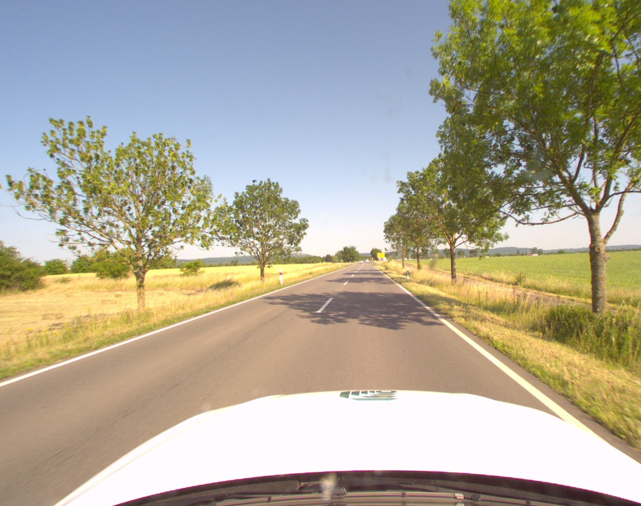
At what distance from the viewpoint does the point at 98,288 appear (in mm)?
45047

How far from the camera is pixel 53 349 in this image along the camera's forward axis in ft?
23.7

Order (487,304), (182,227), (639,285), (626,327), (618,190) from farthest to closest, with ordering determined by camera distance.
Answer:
1. (639,285)
2. (182,227)
3. (487,304)
4. (618,190)
5. (626,327)

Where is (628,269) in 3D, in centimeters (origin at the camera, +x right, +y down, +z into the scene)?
(3131, 161, 3174)

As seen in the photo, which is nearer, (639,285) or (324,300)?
(324,300)

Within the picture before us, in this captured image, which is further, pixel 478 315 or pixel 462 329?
pixel 478 315

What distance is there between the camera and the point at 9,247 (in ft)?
152

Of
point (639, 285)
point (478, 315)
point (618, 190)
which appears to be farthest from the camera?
point (639, 285)

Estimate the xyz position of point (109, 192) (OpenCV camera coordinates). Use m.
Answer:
(-7.15, -2.05, 13.12)

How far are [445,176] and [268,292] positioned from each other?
1187 centimetres

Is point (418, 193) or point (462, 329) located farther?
point (418, 193)

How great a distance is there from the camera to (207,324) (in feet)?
30.2

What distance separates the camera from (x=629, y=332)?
19.1 ft

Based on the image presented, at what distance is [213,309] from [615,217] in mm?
11554

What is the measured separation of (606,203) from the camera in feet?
22.4

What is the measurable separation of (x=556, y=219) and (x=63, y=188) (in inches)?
578

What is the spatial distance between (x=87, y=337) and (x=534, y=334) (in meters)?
9.83

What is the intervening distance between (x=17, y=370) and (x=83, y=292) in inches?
1735

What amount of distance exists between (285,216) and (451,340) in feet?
71.5

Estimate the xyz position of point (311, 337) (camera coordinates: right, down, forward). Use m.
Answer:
(-0.14, 1.67, 7.03)

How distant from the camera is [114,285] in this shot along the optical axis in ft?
151

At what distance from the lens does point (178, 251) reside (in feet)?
41.7

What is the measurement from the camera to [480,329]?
699 centimetres
